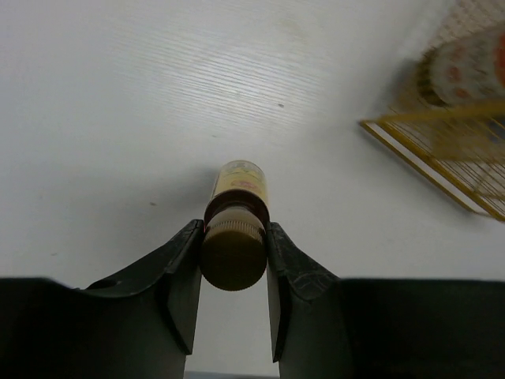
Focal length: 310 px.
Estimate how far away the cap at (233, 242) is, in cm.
13.4
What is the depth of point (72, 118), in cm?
31.7
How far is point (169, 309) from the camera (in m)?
0.082
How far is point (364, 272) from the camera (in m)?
0.405
